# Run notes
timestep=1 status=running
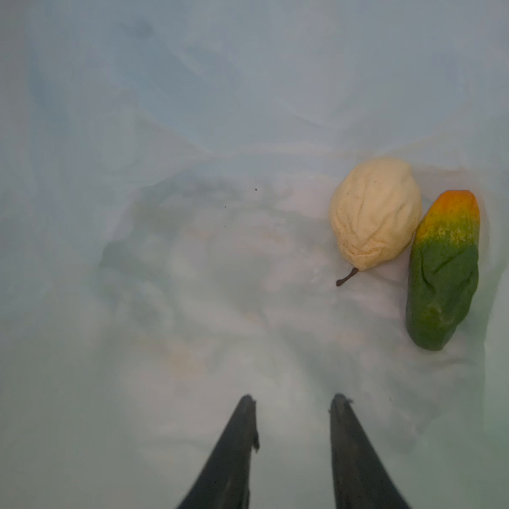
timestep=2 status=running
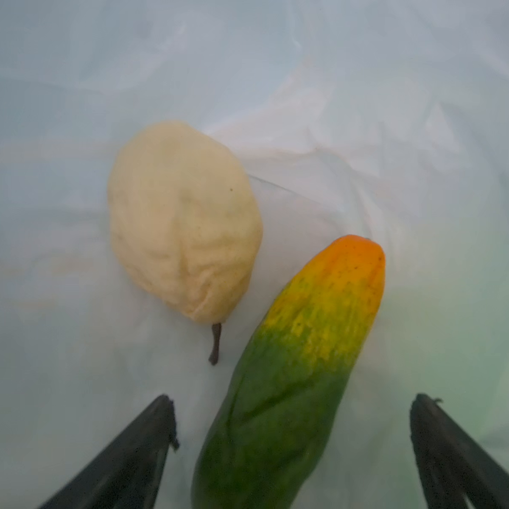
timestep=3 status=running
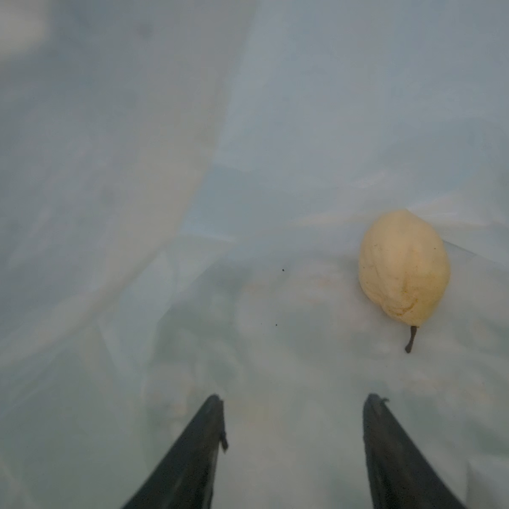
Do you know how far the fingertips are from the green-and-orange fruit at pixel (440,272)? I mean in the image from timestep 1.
14.6 centimetres

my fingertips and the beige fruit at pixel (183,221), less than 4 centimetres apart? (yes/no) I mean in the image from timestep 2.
no

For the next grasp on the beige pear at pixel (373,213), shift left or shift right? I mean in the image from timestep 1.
right

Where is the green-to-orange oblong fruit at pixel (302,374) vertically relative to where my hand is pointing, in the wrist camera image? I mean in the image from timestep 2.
0.4 centimetres up

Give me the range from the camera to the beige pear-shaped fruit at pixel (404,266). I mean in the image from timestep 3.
21.7 centimetres

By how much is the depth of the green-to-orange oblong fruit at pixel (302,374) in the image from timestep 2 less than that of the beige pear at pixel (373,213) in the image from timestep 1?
10.9 centimetres

